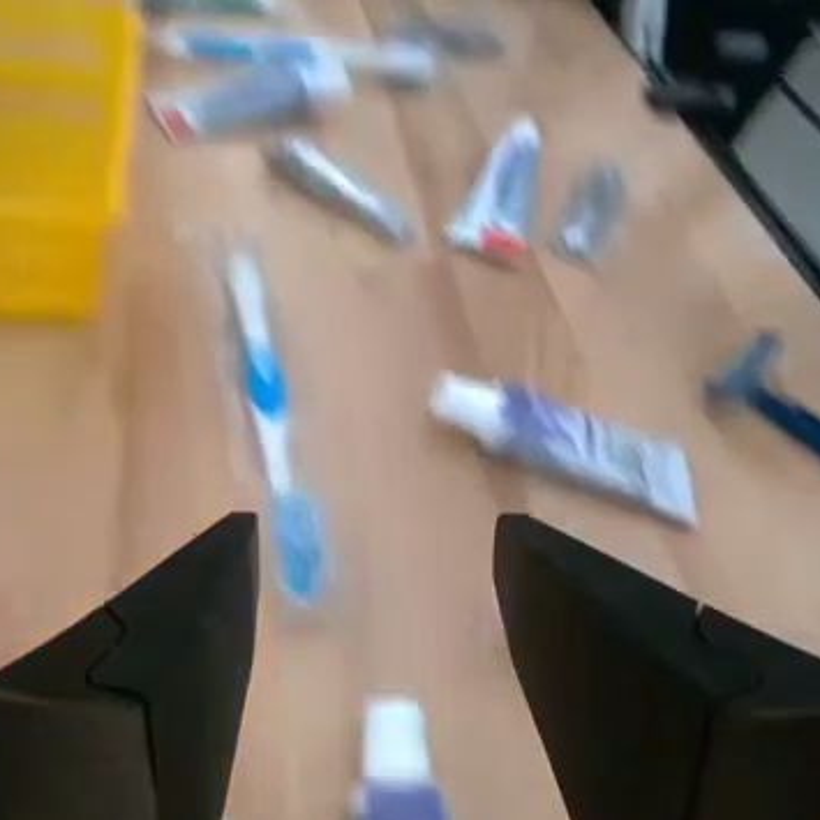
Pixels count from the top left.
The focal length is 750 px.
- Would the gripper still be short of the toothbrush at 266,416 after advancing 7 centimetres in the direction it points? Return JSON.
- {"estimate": true}
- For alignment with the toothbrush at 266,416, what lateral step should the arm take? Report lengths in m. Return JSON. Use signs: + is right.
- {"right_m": -0.027}
